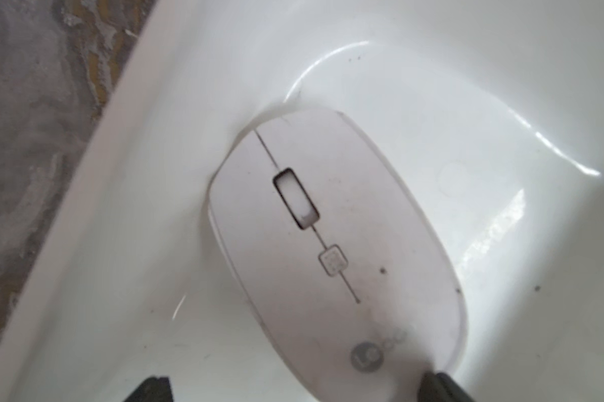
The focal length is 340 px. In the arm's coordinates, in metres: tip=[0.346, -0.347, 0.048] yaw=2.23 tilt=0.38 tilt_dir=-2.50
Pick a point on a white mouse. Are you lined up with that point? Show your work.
White mouse: pixel (335, 262)
Where the gripper would land: (296, 386)
Offset right in the image ≈ 0.011 m
Offset up in the image ≈ 0.032 m
Image right, in the arm's axes = (cos(yaw), sin(yaw)) = (cos(2.23), sin(2.23)) = (-0.612, 0.790)
Image up, in the arm's axes = (-sin(yaw), cos(yaw)) = (-0.790, -0.612)
Move = offset right · image right + offset up · image up = 0.011 · (-0.612, 0.790) + 0.032 · (-0.790, -0.612) = (-0.032, -0.011) m
Target = tip + move = (0.346, -0.347) + (-0.032, -0.011) = (0.314, -0.358) m
Length of the move = √((-0.032)² + (-0.011)²) = 0.034 m
Lined up (within 0.02 m)? 0.034 ≥ 0.02, so no
